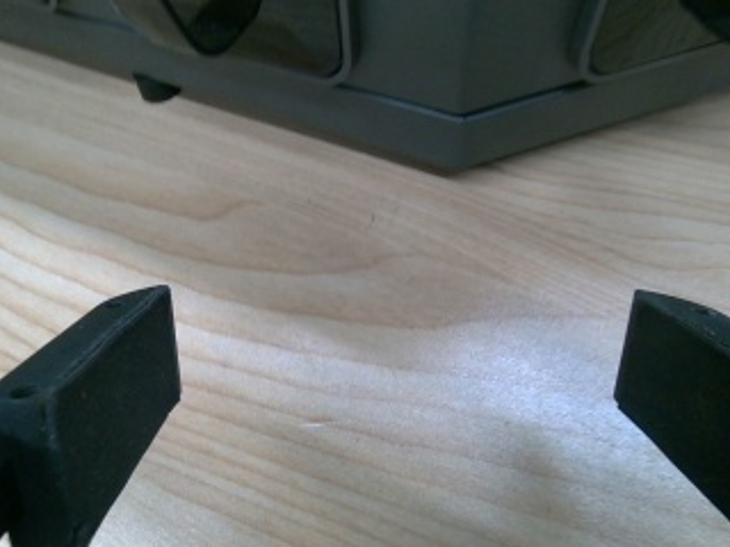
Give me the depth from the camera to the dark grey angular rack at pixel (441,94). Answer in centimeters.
The dark grey angular rack at pixel (441,94) appears at a camera distance of 13.0 cm.
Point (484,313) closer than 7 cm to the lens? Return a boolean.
false
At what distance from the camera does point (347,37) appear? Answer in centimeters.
Point (347,37) lies at roughly 12.2 cm from the camera.
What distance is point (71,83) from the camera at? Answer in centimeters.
Point (71,83) appears at a camera distance of 19.9 cm.
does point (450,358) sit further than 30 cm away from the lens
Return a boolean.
false
